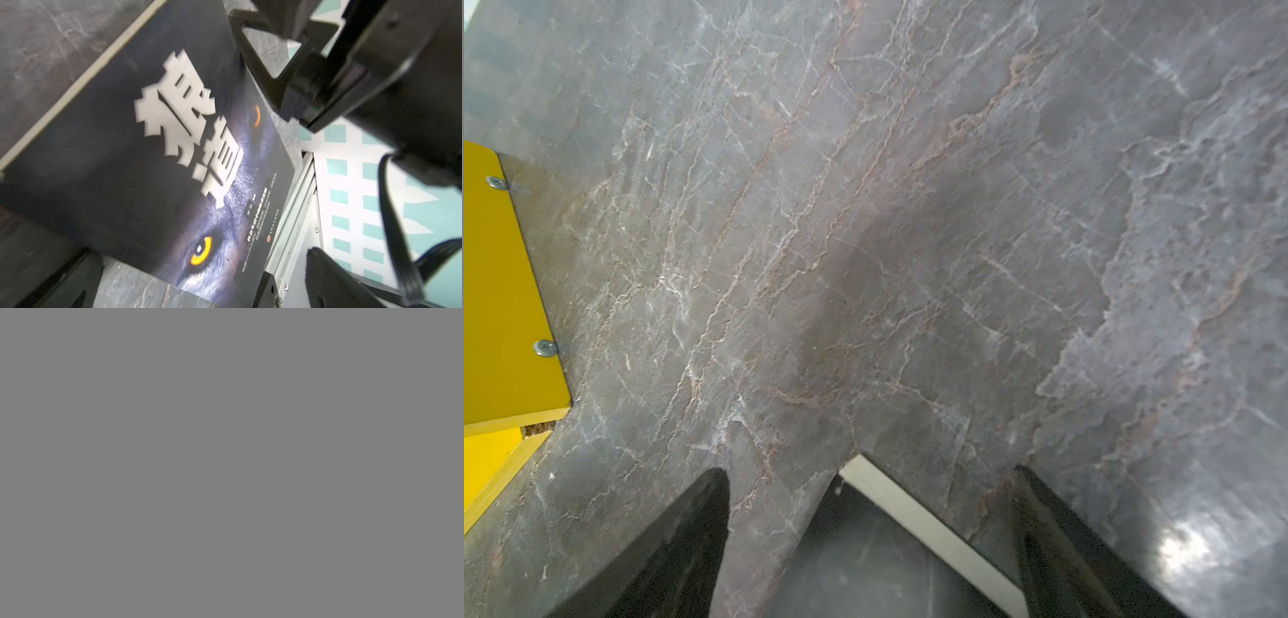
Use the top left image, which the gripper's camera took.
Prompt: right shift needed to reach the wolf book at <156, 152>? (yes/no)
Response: No.

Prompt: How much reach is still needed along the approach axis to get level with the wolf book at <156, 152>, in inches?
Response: 1.3 in.

